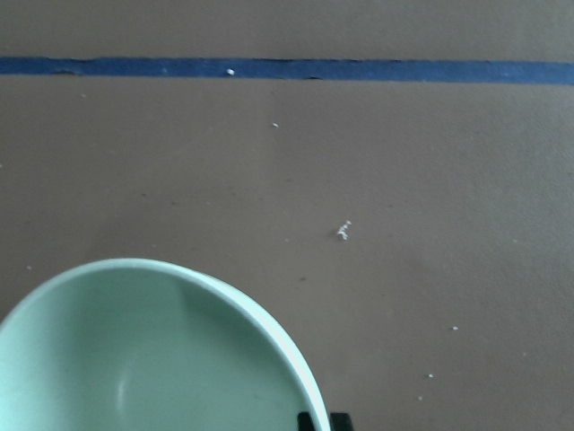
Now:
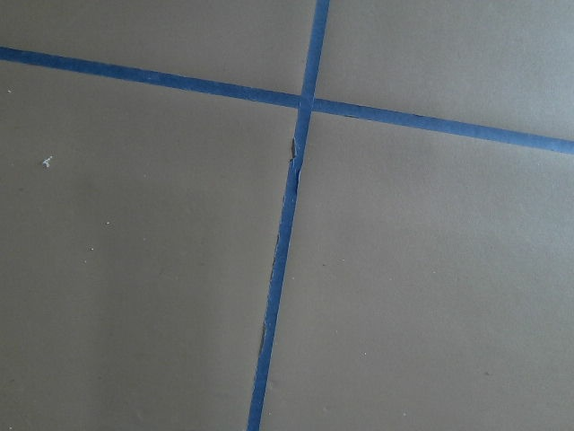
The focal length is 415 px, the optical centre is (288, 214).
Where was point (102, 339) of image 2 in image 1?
out of view
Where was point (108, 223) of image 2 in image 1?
[455, 327]
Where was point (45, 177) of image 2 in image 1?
[341, 256]
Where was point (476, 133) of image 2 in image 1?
out of view
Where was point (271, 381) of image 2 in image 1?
out of view
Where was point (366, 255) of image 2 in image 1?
out of view
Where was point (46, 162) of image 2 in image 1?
[341, 231]
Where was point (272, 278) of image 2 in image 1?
out of view
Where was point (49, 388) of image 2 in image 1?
out of view
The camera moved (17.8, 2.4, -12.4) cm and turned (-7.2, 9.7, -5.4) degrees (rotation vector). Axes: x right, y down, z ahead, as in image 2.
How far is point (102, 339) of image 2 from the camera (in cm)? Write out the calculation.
Match in image 1: out of view, so can't triangulate
Depth by eye ~ 33.2 cm
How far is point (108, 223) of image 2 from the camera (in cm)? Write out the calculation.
Match in image 1: (455, 327)
Lens distortion: small
With the camera's turn undone = (455, 327) rotated by (7.2, -9.7, 5.4) degrees = (367, 279)
Parallax in x = 367 - 108 = 259 px
Pixels from centre = 367 - 288 = 79 px
Depth = (focal length * move right - pixels from centre * move ahead) / parallax = (415 * 17.8 - 79 * (-12.4)) / 259 = (7387 - (-979.6)) / 259 = 8366.6 / 259 = 32.3 cm
